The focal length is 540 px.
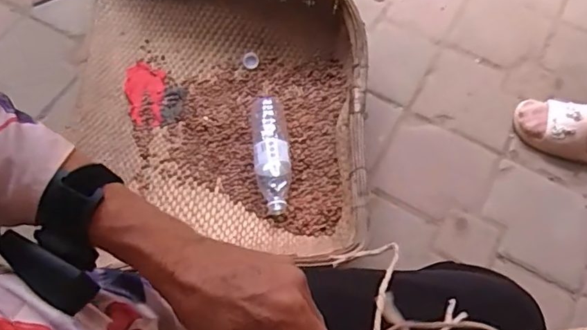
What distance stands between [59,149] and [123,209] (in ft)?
0.202

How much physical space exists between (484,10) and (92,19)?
90.1 centimetres

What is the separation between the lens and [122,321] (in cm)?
38.8

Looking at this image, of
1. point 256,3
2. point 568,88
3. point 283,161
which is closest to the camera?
point 283,161

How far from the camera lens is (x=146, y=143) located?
3.340 feet

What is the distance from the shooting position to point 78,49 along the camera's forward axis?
1.113 metres

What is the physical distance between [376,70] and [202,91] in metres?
0.366

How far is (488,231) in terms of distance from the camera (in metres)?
1.001

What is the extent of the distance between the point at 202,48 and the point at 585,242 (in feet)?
2.739

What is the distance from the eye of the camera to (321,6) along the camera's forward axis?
106.2 cm

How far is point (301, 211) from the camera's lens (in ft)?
3.125

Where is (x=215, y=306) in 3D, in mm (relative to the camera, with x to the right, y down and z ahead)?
(-48, 88, 332)

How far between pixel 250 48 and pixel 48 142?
809mm

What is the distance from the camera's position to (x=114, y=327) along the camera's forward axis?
0.381 metres

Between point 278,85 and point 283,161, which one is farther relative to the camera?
point 278,85

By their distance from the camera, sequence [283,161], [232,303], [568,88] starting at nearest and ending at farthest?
[232,303]
[283,161]
[568,88]

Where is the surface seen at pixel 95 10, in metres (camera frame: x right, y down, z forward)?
(-0.432, -0.338, 1.148)

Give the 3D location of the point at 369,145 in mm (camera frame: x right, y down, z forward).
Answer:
(147, -38, 1061)

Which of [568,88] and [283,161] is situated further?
[568,88]

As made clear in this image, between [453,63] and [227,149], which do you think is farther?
[453,63]

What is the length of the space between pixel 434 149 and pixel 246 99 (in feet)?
1.279

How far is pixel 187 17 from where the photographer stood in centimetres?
110.2

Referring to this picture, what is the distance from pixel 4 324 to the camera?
0.830 ft
